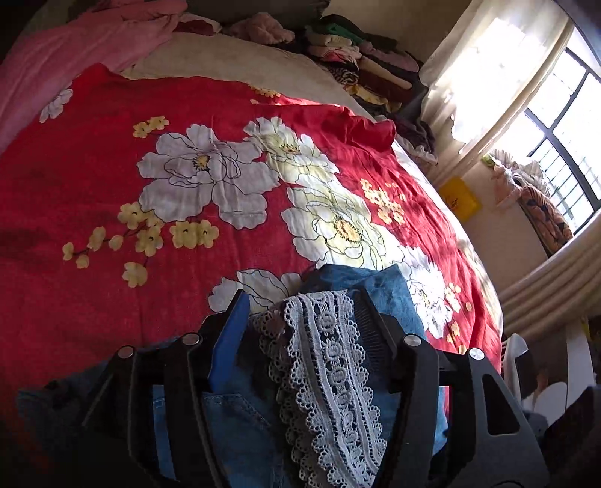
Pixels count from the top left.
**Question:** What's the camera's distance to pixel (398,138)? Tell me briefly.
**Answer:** The depth is 1344 mm.

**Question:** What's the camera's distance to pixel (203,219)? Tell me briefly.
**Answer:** The depth is 199 mm.

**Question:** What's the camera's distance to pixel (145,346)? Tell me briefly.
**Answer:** The depth is 123 mm.

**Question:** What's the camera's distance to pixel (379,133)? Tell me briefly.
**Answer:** The depth is 484 mm.

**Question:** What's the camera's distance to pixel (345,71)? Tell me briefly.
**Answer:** The depth is 1255 mm.

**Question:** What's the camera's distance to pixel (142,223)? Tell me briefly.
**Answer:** The depth is 170 mm.

